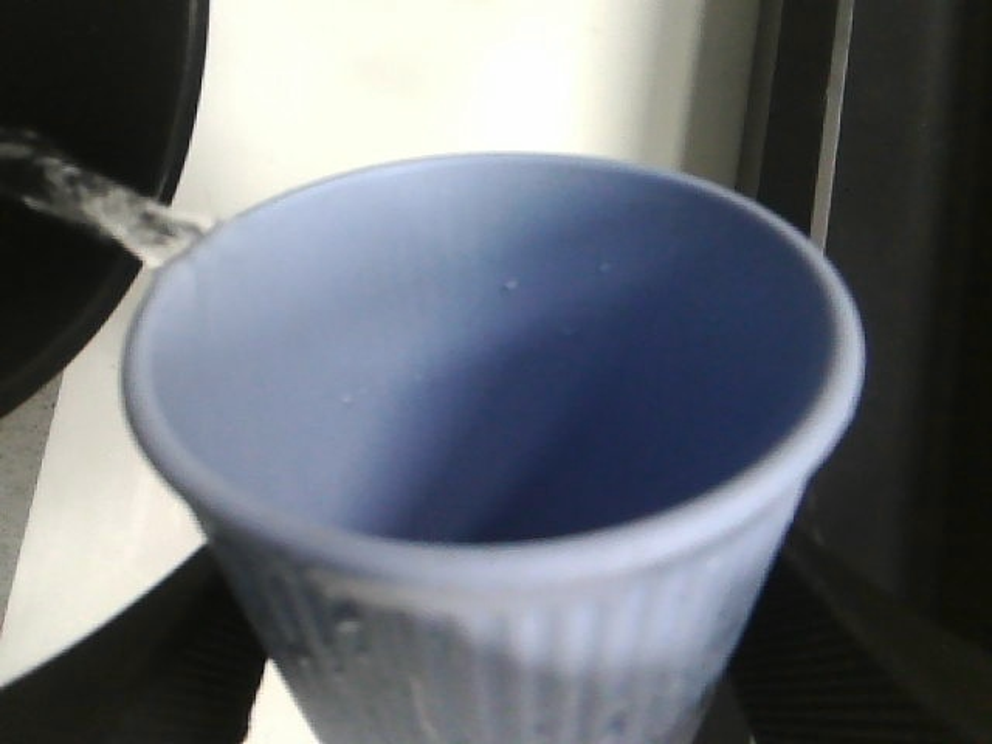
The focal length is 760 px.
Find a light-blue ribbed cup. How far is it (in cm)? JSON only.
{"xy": [490, 417], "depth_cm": 14.0}
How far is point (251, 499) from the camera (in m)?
0.064
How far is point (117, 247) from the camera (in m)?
0.177
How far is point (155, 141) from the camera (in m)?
0.186
